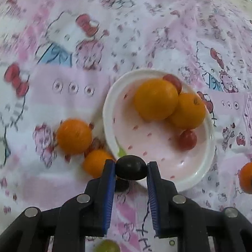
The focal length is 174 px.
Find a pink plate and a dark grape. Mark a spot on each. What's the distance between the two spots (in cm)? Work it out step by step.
Pink plate: pixel (191, 175), depth ≈ 24.6 cm
Dark grape: pixel (130, 167), depth ≈ 11.5 cm
Difference across the image ≈ 10.6 cm
Depth difference = 24.6 - 11.5 = 13.1 cm
Straight-line distance = sqrt(difference across the image^2 + depth difference^2) = sqrt(10.6^2 + 13.1^2) = 16.9 cm
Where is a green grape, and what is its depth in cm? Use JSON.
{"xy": [108, 250], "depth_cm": 16.4}
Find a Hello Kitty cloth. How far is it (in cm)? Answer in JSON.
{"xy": [16, 68], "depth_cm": 18.7}
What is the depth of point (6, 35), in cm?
18.4
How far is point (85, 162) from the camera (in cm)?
19.3
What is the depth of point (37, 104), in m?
0.198
